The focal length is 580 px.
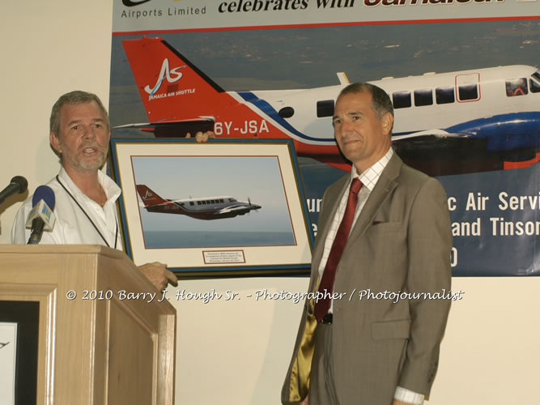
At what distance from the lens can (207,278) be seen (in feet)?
10.5

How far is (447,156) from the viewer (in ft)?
11.1

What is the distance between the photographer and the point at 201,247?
10.6ft

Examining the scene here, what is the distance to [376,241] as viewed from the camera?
8.21 feet

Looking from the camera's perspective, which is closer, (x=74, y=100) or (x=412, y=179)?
(x=412, y=179)

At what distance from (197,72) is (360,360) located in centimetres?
213

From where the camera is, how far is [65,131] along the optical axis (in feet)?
10.2

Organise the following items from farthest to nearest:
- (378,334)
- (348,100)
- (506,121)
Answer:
(506,121)
(348,100)
(378,334)

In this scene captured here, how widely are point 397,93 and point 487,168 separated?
26.8 inches

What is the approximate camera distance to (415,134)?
342 centimetres

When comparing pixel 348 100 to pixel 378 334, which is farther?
pixel 348 100

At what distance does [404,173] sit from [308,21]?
1.45 metres

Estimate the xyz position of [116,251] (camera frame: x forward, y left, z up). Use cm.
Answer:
(184, 49, -16)

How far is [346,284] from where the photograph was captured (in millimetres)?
2518

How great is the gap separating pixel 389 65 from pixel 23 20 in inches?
97.1

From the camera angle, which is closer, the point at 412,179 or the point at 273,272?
the point at 412,179

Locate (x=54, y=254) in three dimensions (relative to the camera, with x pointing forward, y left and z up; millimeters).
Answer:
(1716, 639, -155)

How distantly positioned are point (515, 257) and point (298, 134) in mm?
1441

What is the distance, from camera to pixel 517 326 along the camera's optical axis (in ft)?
10.8

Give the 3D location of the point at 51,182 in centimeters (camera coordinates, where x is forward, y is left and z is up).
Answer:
(305, 115, 10)

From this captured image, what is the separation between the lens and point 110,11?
3.84 metres

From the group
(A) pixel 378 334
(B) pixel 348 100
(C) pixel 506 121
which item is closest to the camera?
(A) pixel 378 334

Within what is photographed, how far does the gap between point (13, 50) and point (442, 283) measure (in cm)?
319
